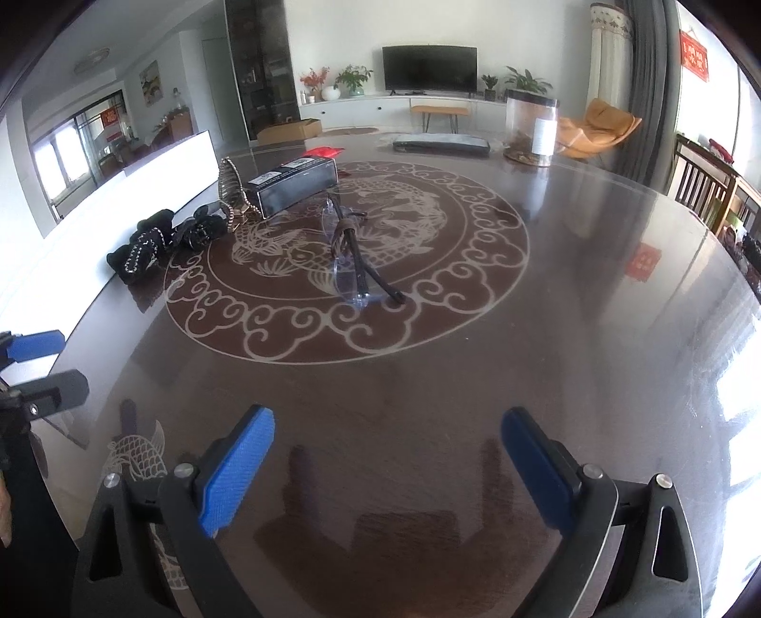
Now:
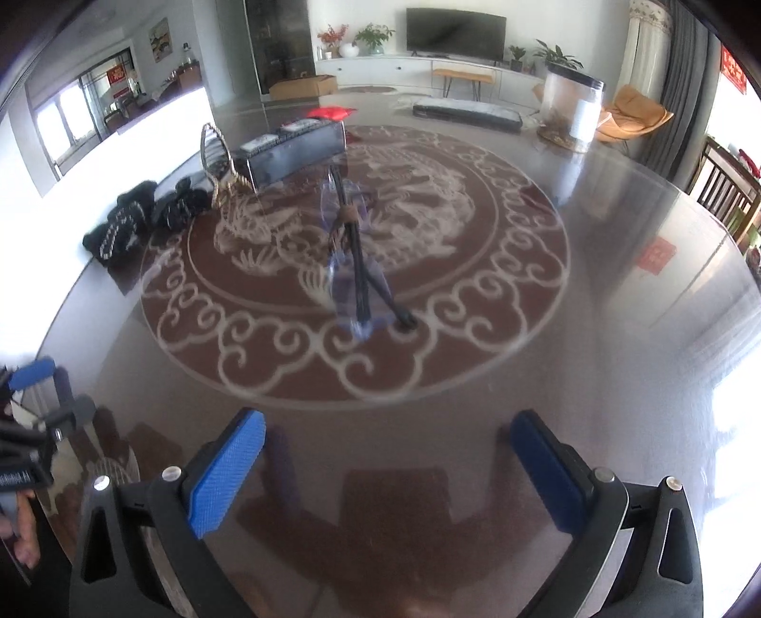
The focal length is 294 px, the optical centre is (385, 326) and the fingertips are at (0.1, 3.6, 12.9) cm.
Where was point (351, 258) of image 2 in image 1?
[350, 259]
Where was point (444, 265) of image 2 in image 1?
[424, 260]
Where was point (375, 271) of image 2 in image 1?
[370, 266]
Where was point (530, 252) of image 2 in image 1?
[494, 245]
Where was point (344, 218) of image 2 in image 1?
[343, 227]
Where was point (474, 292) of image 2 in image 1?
[449, 276]
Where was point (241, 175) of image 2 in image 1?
[252, 205]
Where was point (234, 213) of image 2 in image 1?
[248, 236]
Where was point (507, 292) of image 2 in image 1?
[476, 274]
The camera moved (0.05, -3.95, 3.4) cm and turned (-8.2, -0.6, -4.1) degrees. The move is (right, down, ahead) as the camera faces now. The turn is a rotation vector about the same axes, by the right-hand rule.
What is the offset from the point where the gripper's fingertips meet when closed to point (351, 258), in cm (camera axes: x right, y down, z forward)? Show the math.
In image 1: (350, 259)
Lens distortion: small
Corrected for the turn = (350, 259) rotated by (8.2, 0.6, 4.1) degrees = (358, 211)
Disparity in y = 211 − 258 = -47 px
Pixels from centre = 211 − 326 = -115 px
Depth = (focal length × move down − pixels from centre × move ahead) / disparity = (294 × (-3.95) − (-115) × 3.4) / (-47) = (-1161.3 − (-391)) / (-47) = -770.3 / (-47) = 16.4 cm
Right of the camera = (x − centre x) × depth / focal length = (351 − 385) × 16.4 / 294 = -1.9 cm
Down from the camera = (y − centre y) × depth / focal length = (258 − 326) × 16.4 / 294 = -3.8 cm
From the fingertips = (right, down, depth) − fingertips = (-1.9, -3.8, 16.4) − (0.1, 3.6, 12.9) = (-2.0, -7.4, 3.5) cm
Between the fingers? no
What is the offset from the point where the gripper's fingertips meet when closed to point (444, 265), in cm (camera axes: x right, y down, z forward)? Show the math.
In image 1: (424, 260)
Lens distortion: small
Corrected for the turn = (424, 260) rotated by (8.2, 0.6, 4.1) degrees = (435, 217)
Disparity in y = 217 − 265 = -48 px
Pixels from centre = 217 − 326 = -109 px
Depth = (focal length × move down − pixels from centre × move ahead) / disparity = (294 × (-3.95) − (-109) × 3.4) / (-48) = (-1161.3 − (-370.6)) / (-48) = -790.7 / (-48) = 16.5 cm
Right of the camera = (x − centre x) × depth / focal length = (444 − 385) × 16.5 / 294 = 3.3 cm
Down from the camera = (y − centre y) × depth / focal length = (265 − 326) × 16.5 / 294 = -3.4 cm
From the fingertips = (right, down, depth) − fingertips = (3.3, -3.4, 16.5) − (0.1, 3.6, 12.9) = (3.2, -7.0, 3.6) cm
Between the fingers? no
